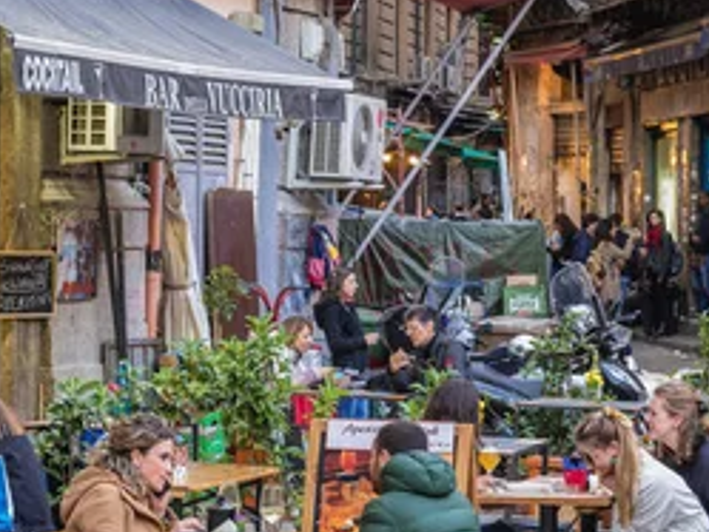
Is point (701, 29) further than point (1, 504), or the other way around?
point (701, 29)

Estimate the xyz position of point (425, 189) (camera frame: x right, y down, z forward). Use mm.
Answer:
(1230, -1334, 42060)

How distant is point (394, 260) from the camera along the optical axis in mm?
23692

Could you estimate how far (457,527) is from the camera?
26.9ft

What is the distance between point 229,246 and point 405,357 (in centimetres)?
438

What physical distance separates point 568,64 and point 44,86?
96.5 feet

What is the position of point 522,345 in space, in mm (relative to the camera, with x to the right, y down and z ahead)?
(1106, 527, 16060)

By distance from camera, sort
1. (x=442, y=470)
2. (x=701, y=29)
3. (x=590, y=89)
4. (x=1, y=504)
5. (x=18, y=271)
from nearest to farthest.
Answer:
(x=442, y=470) < (x=1, y=504) < (x=18, y=271) < (x=701, y=29) < (x=590, y=89)

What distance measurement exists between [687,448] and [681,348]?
18.9 m

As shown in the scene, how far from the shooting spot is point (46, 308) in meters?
16.8

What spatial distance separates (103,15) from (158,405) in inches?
139

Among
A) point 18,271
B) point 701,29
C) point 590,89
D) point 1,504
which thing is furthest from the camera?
point 590,89

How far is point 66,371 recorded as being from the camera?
1712 centimetres

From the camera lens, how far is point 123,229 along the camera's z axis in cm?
1785

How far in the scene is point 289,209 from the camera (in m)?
21.3

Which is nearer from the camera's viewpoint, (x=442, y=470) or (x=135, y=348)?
(x=442, y=470)

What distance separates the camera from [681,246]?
1347 inches

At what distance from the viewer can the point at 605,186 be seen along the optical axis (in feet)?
127

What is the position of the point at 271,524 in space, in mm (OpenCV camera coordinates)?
(-290, 912, 8492)

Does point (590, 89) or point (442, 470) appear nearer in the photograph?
point (442, 470)

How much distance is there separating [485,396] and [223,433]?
204cm

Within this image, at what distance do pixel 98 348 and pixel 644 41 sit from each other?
60.7 feet

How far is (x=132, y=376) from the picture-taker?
42.7 feet
